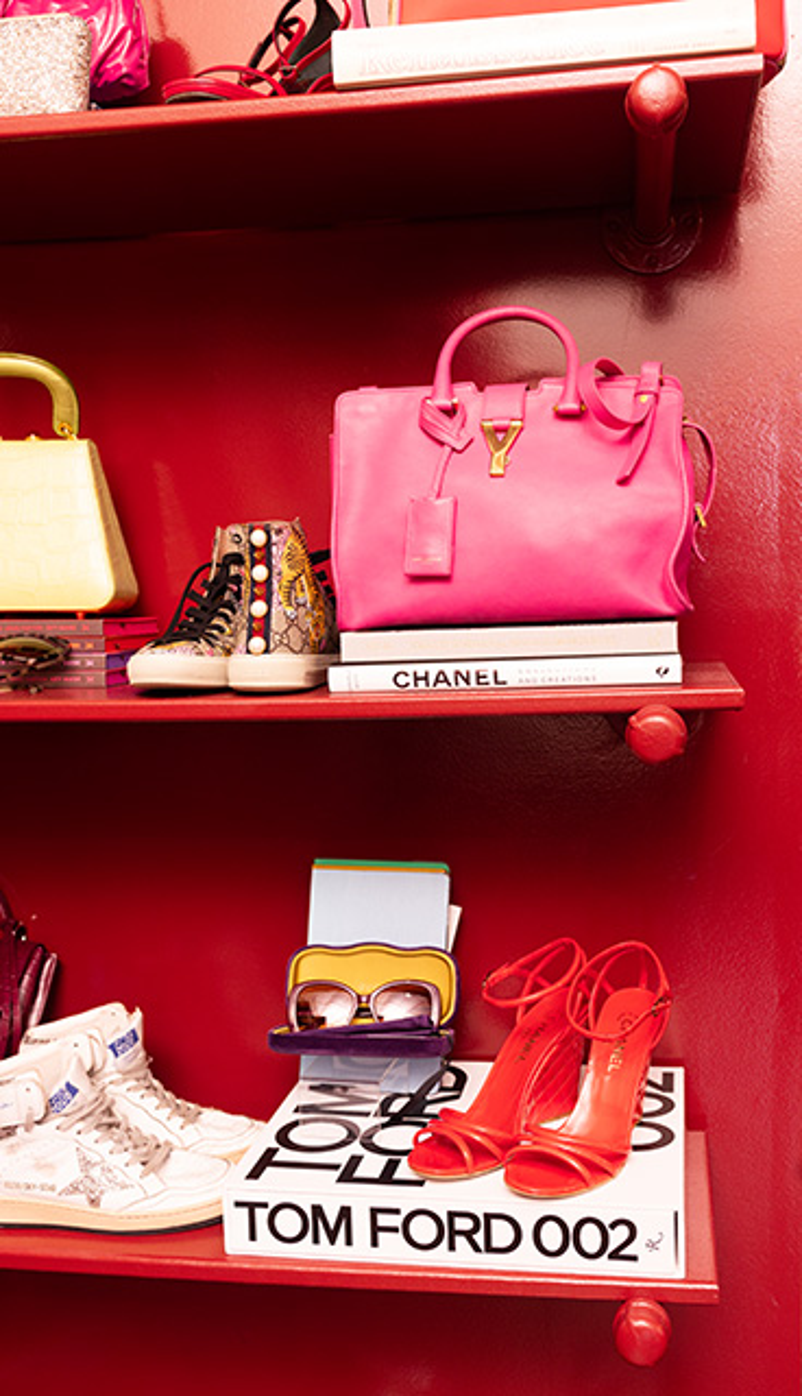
1. Need depth of the white hardcover book at (x=458, y=1220) from the camera. In metres, please.
~1.63 metres
2. Give me the range from the camera to the glittered sneaker at (x=140, y=1085). In metres, please.
~1.86 metres
3. How far off is the red strappy heeled sandal at (x=609, y=1076) from the white hardcover book at (x=458, y=1220)? In metres, please.
~0.21 metres
4. How far is the pink leather handbag at (x=515, y=494) to the chanel book at (x=504, y=675)? In metres, please.
~0.14 metres
5. How distant is the surface at (x=700, y=221) from the surface at (x=768, y=930)? In metres, please.
~0.63 metres
